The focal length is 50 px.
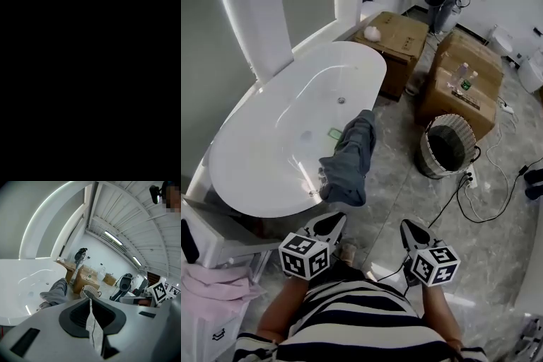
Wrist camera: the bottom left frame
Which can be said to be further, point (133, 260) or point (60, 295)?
point (133, 260)

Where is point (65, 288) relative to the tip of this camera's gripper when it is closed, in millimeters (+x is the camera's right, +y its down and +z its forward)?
(-258, 114, 378)

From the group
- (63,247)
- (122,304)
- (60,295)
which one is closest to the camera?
(122,304)

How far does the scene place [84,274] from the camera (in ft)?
4.535

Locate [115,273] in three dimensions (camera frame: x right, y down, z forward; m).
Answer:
(2.170, 0.198, 4.323)

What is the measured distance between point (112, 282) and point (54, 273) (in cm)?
360.9

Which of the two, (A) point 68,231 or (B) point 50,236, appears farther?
(A) point 68,231

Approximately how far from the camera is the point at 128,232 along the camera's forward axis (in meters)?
1.824

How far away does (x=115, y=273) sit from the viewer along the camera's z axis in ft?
14.137

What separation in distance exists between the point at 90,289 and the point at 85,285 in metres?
0.174

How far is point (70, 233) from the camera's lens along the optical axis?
1972 millimetres

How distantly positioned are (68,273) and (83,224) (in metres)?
2.398

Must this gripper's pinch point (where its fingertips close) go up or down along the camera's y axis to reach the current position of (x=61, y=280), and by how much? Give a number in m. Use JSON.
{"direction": "down", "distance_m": 0.042}

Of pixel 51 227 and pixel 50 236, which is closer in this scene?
pixel 51 227

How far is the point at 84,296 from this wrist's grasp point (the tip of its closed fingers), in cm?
79.5

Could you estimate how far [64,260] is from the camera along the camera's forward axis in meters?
1.477

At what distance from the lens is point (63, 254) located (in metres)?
2.197

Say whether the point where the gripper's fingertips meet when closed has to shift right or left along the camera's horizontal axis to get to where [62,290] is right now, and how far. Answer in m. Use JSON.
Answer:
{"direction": "left", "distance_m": 0.236}

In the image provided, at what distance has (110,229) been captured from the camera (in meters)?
2.055

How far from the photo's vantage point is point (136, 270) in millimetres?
4483

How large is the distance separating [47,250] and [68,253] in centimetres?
127.4

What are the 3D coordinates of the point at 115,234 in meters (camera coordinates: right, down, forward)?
(1.340, -1.962, 2.337)

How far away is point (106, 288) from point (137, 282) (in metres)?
3.542

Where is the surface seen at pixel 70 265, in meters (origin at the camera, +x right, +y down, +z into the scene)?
(-0.545, -0.179, 1.398)

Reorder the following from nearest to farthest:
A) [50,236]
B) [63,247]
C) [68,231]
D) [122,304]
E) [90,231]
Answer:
[122,304], [50,236], [68,231], [63,247], [90,231]

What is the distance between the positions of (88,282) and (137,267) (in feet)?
17.492

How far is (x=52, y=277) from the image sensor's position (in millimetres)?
986
